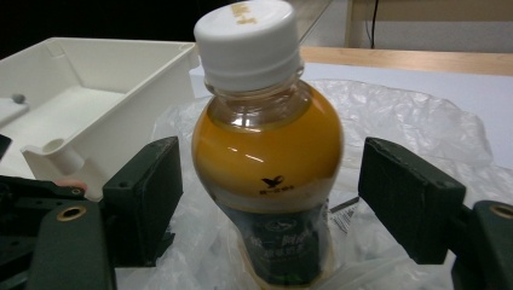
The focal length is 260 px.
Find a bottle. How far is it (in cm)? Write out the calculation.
Position in the image: (267, 133)
Opposite edges: (192, 143), (340, 143)
Size in the image = 340 - 192 = 148 px
Physical size ~ 4.9 cm
Depth = focal length * physical size / size in the image = 260 * 4.9 / 148 = 8.6 cm
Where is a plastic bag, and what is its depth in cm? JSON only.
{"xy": [203, 243], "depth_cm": 19.6}
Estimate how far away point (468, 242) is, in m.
0.062
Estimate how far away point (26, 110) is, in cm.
40.3
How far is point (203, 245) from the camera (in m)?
0.195
